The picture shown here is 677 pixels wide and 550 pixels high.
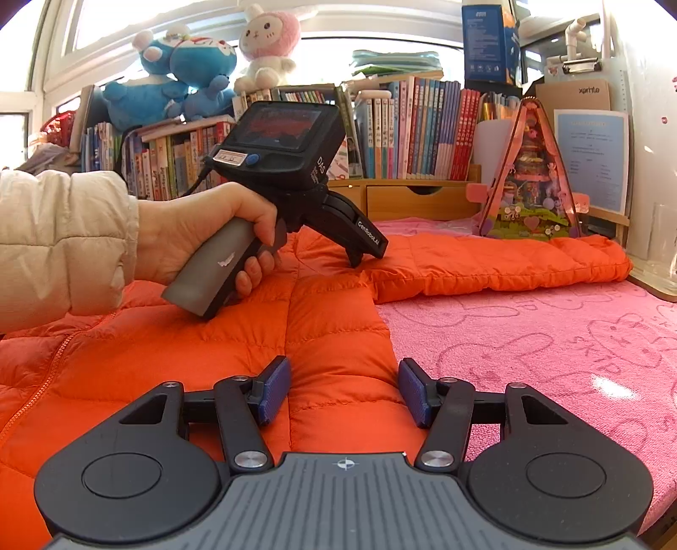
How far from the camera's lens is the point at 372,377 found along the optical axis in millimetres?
136

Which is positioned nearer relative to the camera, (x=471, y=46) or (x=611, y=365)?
(x=611, y=365)

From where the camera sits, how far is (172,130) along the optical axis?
1.651 feet

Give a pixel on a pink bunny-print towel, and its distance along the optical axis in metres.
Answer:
(549, 339), 0.191 metres

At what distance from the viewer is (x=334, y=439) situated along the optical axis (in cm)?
10.3

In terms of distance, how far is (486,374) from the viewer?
0.164 m

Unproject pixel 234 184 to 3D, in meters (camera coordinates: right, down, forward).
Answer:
(-0.074, -0.071, 0.192)

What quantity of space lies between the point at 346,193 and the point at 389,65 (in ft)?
1.076

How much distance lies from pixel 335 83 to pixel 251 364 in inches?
23.89

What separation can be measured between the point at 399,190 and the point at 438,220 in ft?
0.322

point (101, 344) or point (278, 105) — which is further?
point (278, 105)

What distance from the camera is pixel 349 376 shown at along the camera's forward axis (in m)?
0.136

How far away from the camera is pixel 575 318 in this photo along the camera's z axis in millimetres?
214

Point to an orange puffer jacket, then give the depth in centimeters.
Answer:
[329, 322], 18.2 centimeters

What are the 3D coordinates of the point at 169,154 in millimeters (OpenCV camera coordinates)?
(-364, -282, 533)

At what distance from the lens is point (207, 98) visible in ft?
1.655

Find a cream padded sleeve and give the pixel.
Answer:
(59, 246)

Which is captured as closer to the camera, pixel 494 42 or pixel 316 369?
pixel 316 369

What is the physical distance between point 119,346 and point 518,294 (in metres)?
0.321

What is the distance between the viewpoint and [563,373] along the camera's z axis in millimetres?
153
